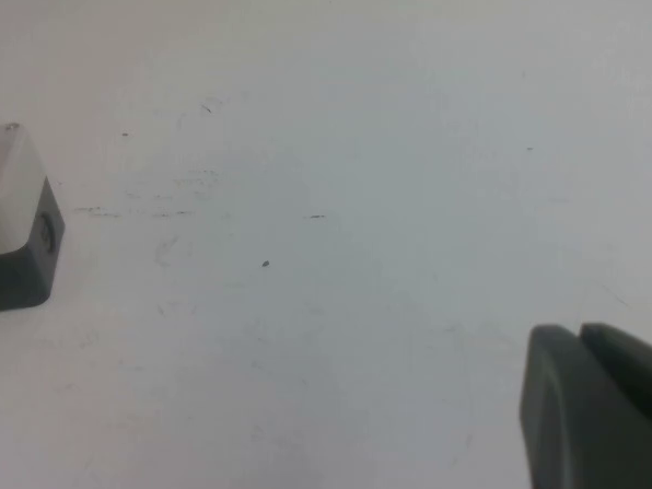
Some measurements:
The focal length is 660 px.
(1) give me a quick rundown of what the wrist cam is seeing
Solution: Mostly a pale, scuffed flat surface with nothing lying in the middle of it. A light-topped object with a dark grey side is cut off by the left edge. Dark gripper fingers show at the bottom right.
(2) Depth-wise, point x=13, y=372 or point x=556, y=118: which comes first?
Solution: point x=13, y=372
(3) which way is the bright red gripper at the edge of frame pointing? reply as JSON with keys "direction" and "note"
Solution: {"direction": "up in the image", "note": "the gripper is dark grey/black, not bright red"}
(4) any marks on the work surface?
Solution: Yes, it has scattered small dark nicks, scratches and faint scuffs.
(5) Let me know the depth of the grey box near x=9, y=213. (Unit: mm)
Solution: 299
